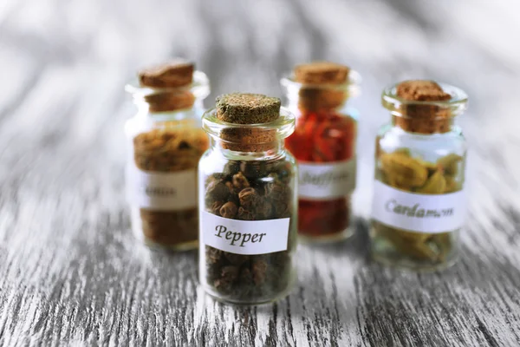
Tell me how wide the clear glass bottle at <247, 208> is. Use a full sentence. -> Measured across, the clear glass bottle at <247, 208> comes to 0.9 in.
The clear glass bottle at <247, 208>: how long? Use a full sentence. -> Lengthwise, the clear glass bottle at <247, 208> comes in at around 2.0 in.
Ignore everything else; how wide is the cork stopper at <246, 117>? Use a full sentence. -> The real width of the cork stopper at <246, 117> is roughly 0.6 in.
